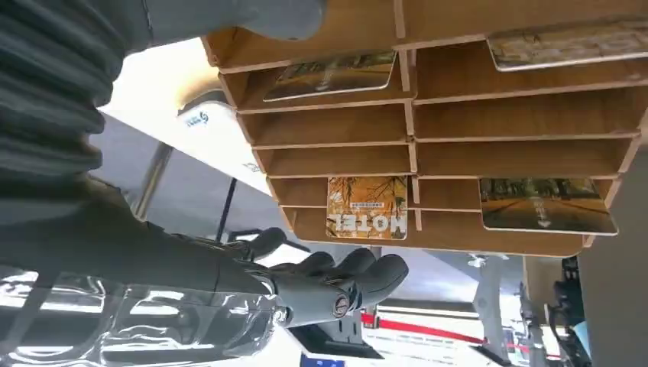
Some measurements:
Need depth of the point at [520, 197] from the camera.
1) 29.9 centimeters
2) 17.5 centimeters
2)
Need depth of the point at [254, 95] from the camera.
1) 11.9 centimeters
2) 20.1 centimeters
2)
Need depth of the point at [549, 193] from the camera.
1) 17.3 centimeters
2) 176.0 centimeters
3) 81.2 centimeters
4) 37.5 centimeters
1)
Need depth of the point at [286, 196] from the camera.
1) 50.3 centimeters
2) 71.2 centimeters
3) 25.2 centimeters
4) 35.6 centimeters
3)
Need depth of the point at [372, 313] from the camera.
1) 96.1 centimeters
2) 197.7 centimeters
2)
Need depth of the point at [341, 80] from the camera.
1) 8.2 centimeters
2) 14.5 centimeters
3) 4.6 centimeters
2)
